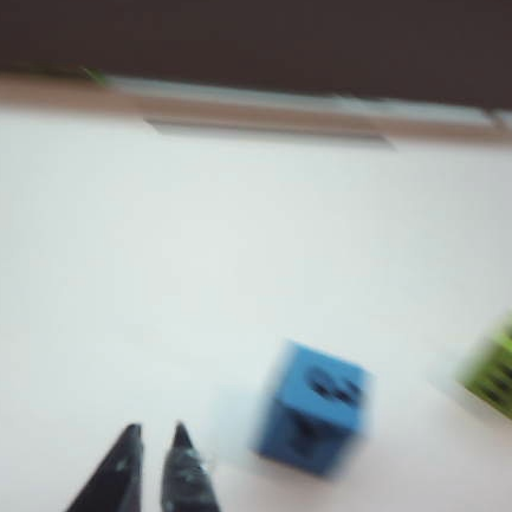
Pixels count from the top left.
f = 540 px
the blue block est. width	0.050 meters.
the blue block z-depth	0.306 meters.
